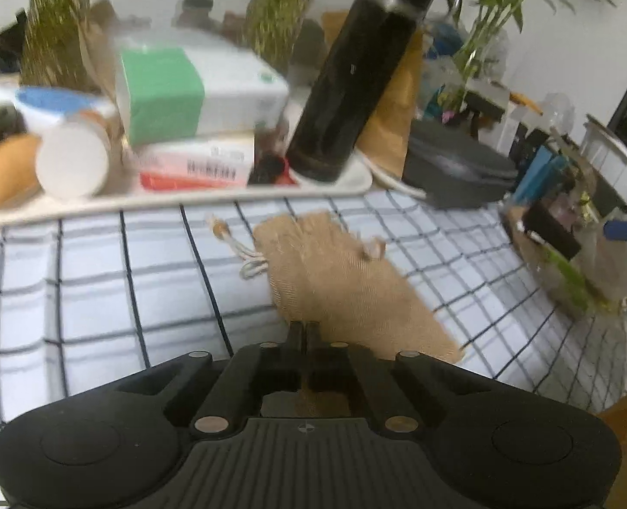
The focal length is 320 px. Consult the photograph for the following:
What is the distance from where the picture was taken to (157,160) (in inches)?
8.78

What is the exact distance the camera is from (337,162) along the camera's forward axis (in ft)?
1.05

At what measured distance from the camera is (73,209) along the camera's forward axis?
171 mm

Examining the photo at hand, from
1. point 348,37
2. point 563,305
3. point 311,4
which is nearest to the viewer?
point 348,37

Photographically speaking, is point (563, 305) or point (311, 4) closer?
point (311, 4)

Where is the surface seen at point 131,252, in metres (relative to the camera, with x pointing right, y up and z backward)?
(-0.117, 0.002, -0.182)

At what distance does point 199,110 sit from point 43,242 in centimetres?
14.7

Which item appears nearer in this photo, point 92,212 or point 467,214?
point 92,212

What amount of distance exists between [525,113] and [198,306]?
0.66m

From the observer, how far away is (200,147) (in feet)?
0.76

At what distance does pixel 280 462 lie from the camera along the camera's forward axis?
5.0 cm

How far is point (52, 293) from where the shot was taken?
139 millimetres

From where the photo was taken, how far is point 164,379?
3.24 inches

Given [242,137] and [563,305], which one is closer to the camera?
[242,137]

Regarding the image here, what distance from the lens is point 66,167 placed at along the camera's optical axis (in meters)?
0.15

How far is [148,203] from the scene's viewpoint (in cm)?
21.0

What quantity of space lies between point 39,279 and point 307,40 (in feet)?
2.20

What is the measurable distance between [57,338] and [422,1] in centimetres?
36.1

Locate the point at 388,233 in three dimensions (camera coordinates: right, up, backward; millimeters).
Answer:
(74, 21, -309)

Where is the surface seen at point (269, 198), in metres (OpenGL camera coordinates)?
(-0.038, 0.049, -0.276)

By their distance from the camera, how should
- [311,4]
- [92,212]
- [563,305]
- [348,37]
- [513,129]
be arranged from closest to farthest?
[92,212] < [348,37] < [311,4] < [563,305] < [513,129]

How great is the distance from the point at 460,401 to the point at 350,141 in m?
0.29

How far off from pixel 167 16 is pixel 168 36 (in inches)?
19.45
